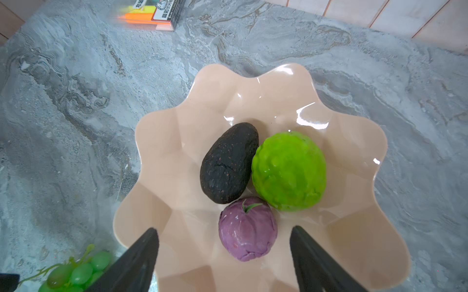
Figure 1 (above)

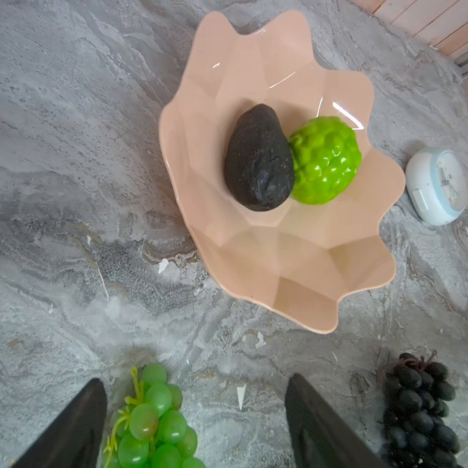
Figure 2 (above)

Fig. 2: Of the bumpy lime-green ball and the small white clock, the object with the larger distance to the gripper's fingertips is the small white clock.
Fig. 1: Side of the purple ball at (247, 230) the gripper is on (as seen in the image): left
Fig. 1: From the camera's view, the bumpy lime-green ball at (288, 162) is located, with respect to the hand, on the right.
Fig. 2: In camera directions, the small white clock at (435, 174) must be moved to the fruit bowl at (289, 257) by 23.0 cm to the left, 9.8 cm down and 9.7 cm back.
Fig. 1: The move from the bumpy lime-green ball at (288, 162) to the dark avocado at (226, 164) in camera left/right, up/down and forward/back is 5.2 cm to the left, 0.5 cm down and 3.0 cm forward.
